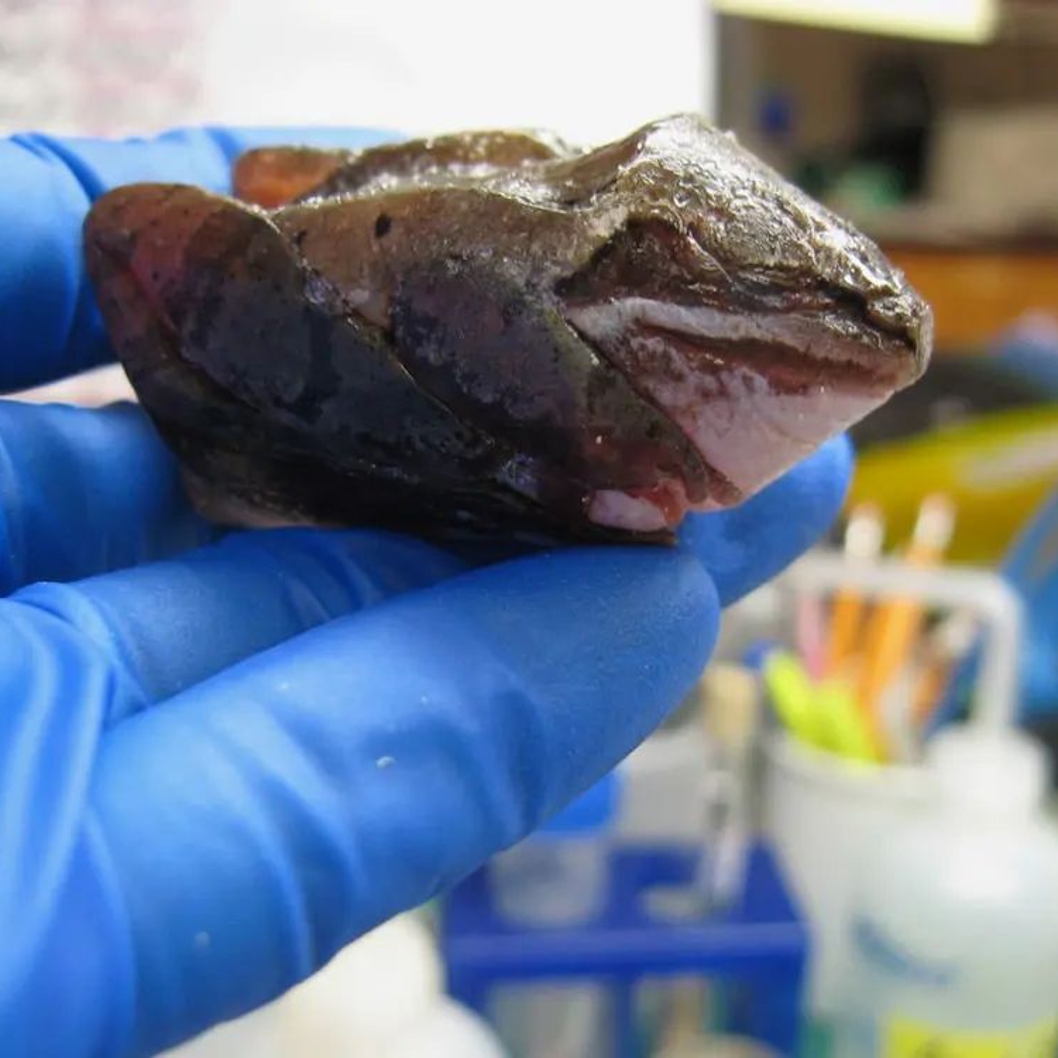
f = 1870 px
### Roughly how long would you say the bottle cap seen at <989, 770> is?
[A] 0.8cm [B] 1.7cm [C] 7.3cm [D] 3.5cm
[D] 3.5cm

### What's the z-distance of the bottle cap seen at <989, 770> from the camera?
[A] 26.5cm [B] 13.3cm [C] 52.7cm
[C] 52.7cm

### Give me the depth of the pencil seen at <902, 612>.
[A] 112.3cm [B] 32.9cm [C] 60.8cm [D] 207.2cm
[C] 60.8cm

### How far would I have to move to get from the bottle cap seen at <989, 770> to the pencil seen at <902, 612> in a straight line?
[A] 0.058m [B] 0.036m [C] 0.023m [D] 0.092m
[D] 0.092m

